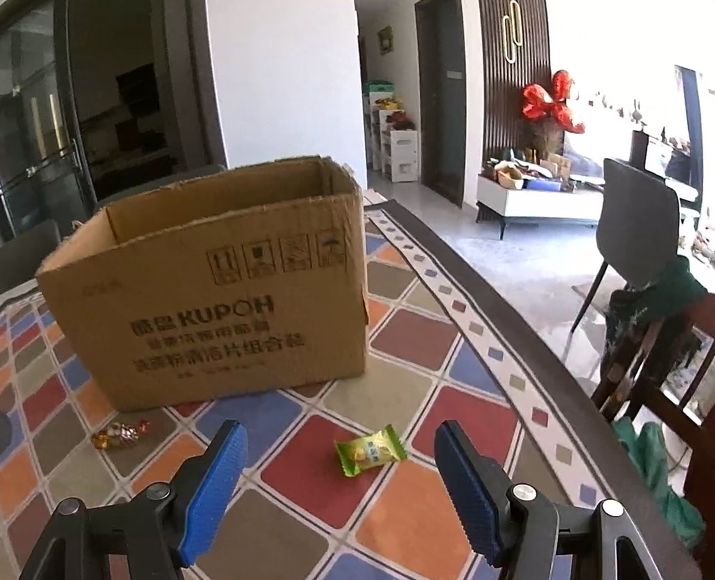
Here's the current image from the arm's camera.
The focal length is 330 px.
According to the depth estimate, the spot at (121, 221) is 0.276 metres from the camera.
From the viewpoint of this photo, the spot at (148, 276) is 0.176 metres away.
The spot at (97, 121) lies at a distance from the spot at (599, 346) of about 4.561 metres.
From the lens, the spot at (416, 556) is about 0.142 metres away.
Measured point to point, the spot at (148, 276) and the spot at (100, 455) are 0.168 metres apart.
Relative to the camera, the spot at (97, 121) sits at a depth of 2.408 metres.
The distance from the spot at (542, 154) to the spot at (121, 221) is 2.781 metres.
